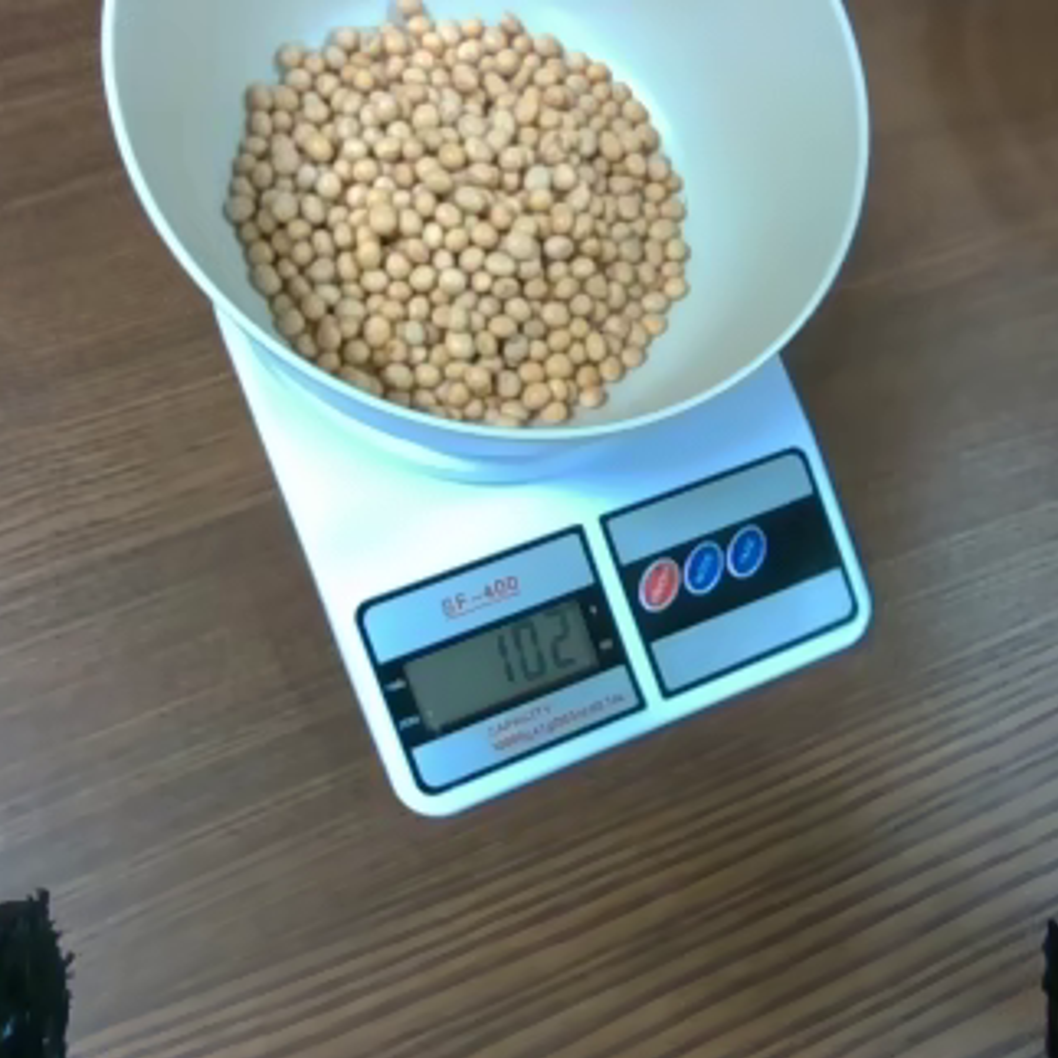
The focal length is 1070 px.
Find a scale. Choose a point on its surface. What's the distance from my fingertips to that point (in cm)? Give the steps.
Where the fingertips would meet: at (572, 967), depth ≈ 9.5 cm
Scale: at (568, 604), depth ≈ 30.0 cm
Ahead = object depth − fingertip depth = 30.0 − 9.5 = 20.5 cm
Right of the fingertips ≈ -0.3 cm
Down from the fingertips ≈ -3.0 cm
Total distance = √(ahead² + right² + down²) = √(20.5² + (-0.3)² + (-3.0)²) = 20.7 cm
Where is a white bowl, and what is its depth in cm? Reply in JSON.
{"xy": [745, 70], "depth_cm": 27.7}
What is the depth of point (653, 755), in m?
0.316
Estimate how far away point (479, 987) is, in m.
0.295
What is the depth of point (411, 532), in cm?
29.0
